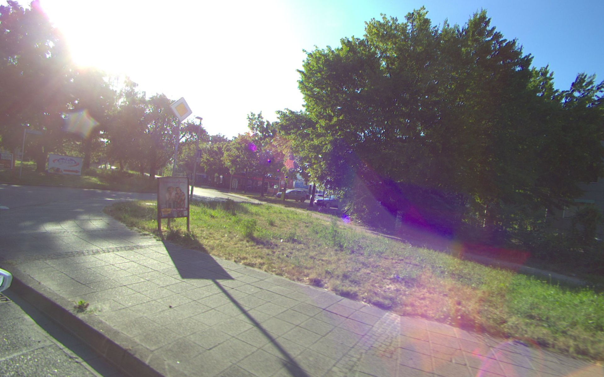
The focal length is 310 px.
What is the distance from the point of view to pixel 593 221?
9675 millimetres

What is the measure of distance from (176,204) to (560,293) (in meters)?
7.86

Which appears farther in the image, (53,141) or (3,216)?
(53,141)

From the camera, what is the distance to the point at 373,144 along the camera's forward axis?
45.1 feet

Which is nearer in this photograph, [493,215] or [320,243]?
[320,243]

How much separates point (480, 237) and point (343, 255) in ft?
24.4

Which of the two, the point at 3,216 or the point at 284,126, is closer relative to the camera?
the point at 3,216

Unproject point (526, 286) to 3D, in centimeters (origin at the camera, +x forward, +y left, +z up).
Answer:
(598, -430, -167)

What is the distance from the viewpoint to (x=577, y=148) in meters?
20.2

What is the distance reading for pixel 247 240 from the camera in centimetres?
736

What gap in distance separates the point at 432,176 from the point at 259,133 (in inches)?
1014

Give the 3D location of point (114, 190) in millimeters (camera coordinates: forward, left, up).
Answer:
(22517, 13702, 435)

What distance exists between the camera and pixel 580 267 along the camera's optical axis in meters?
9.13

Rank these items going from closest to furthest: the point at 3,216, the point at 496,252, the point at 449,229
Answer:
the point at 3,216 → the point at 496,252 → the point at 449,229

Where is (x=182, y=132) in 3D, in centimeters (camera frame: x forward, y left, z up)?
(3415, 1333, 688)

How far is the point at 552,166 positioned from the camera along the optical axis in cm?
2028

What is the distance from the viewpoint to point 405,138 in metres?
13.6

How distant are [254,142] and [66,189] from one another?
2140 cm

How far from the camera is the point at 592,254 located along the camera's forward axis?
378 inches

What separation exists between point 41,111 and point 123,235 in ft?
84.9

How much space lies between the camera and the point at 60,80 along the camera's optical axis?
76.1 ft

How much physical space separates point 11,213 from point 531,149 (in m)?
22.8

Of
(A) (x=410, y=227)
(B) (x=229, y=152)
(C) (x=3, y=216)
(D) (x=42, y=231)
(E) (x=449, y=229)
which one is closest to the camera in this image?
(D) (x=42, y=231)
